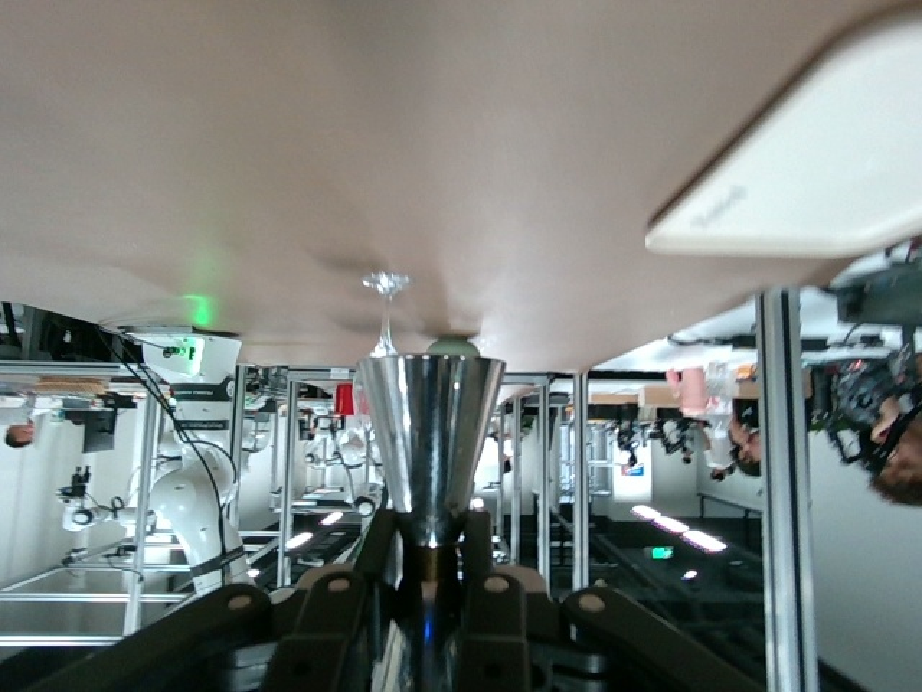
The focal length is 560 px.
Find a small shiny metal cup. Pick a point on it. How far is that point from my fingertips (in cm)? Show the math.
Where the fingertips would meet: at (430, 563), depth ~ 16.4 cm
Small shiny metal cup: at (430, 402), depth ~ 13.0 cm
Forward = object depth - fingertip depth = 13.0 - 16.4 = -3.4 cm
Right of the fingertips ~ 0.2 cm
Down from the fingertips ~ -5.0 cm
Straight-line distance = sqrt(forward**2 + right**2 + down**2) = sqrt((-3.4)**2 + 0.2**2 + (-5.0)**2) = 6.0 cm
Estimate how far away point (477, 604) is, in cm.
11.0
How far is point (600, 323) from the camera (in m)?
1.028
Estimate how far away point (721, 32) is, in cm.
25.9
